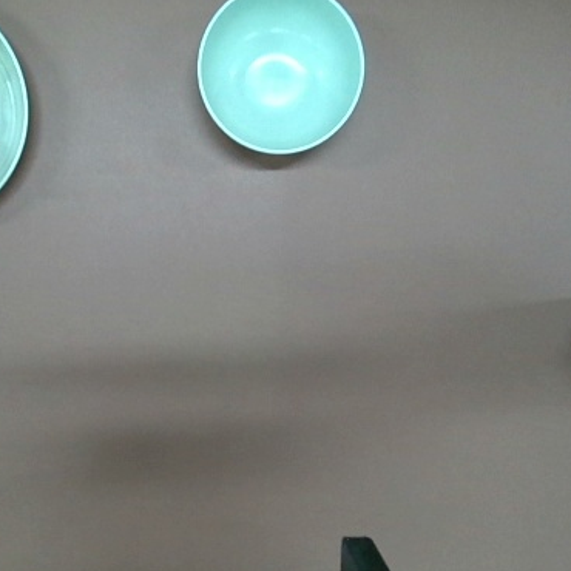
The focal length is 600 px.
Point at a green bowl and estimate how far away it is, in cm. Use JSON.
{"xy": [280, 48], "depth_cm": 51.2}
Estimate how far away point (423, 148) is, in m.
0.541
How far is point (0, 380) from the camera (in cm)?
56.5
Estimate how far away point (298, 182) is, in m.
0.544
